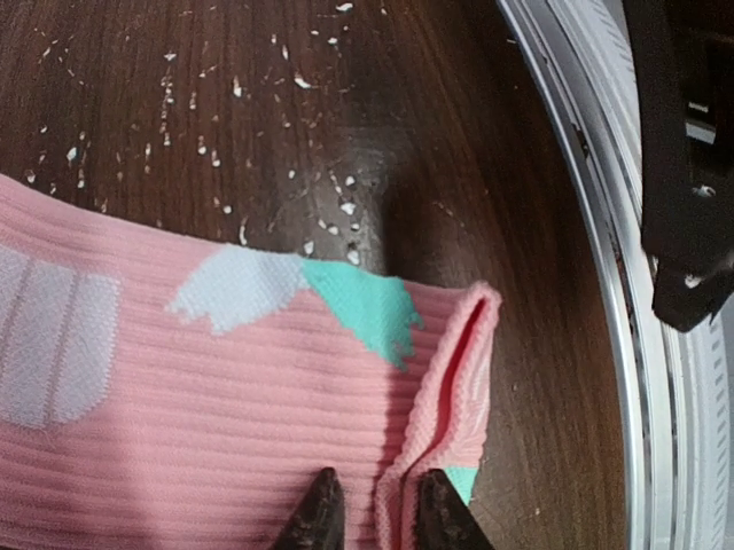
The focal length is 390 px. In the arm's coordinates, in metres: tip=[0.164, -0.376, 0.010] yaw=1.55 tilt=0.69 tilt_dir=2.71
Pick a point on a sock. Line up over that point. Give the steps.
Sock: at (172, 377)
Spot straight below the gripper: (381, 486)
Offset right in the image ≈ -0.053 m
Offset up in the image ≈ 0.028 m
Image right, in the arm's axes = (cos(yaw), sin(yaw)) = (cos(1.55), sin(1.55)) = (0.021, 1.000)
Image up, in the arm's axes = (-sin(yaw), cos(yaw)) = (-1.000, 0.021)
Move = offset right × image right + offset up × image up = -0.053 × (0.021, 1.000) + 0.028 × (-1.000, 0.021) = (-0.029, -0.052) m
Goal = tip + move = (0.164, -0.376) + (-0.029, -0.052) = (0.135, -0.428) m
Distance to move = √((-0.029)² + (-0.052)²) = 0.060 m
Lined up before moving (within 0.02 m)? 0.060 ≥ 0.02, so no
